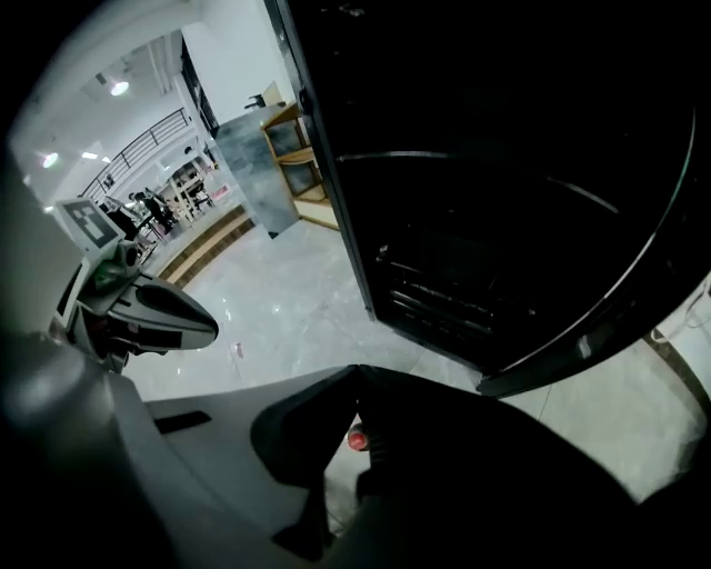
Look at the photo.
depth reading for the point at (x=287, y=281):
80 centimeters.
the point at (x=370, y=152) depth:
16 centimeters.
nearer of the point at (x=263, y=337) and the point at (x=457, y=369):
The point at (x=457, y=369).
